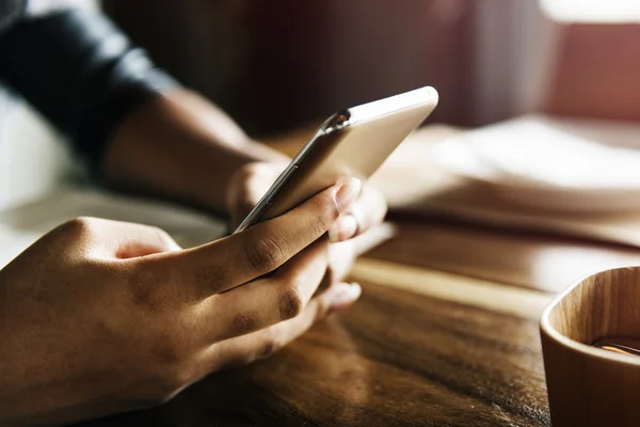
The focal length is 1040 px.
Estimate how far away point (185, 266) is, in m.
0.45
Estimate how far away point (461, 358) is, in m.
0.52
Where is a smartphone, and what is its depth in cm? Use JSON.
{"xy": [346, 151], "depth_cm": 44.4}
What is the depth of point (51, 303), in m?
0.47
